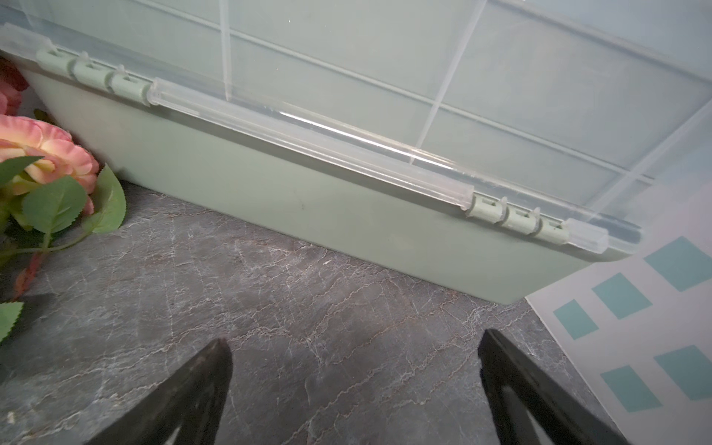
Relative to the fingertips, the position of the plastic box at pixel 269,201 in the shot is higher.
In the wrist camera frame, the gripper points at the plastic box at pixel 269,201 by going up.
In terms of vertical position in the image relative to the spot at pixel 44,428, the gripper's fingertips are further up.
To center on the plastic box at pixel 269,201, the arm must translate left.
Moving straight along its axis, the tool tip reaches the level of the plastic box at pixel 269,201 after 11 centimetres.
